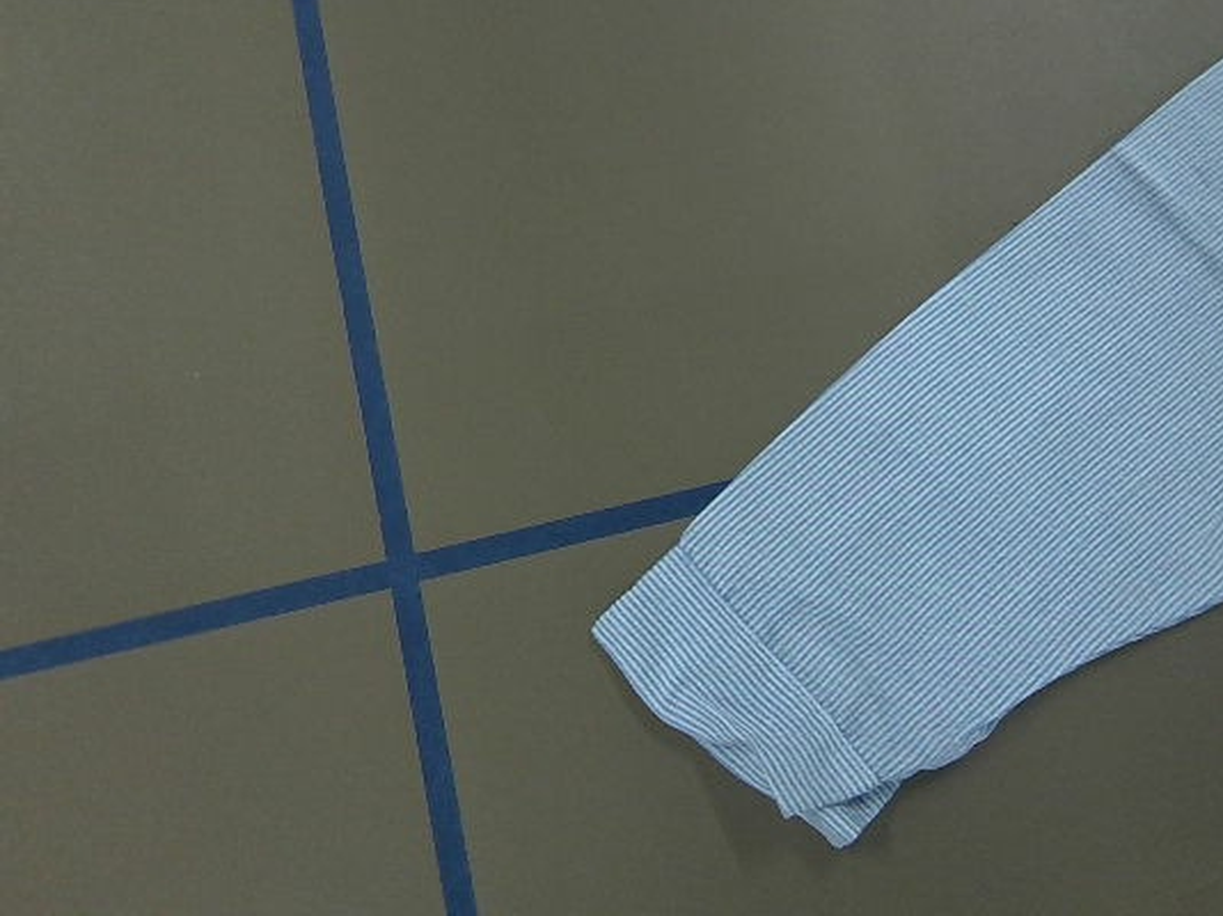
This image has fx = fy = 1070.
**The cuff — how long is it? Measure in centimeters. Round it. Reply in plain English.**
In the real world, the longest dimension of the cuff is about 11cm.

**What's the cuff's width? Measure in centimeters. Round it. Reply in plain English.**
From the image, the width of the cuff is estimated at 4cm.

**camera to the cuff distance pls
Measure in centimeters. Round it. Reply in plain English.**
The estimated depth of the cuff from the camera is 37cm.

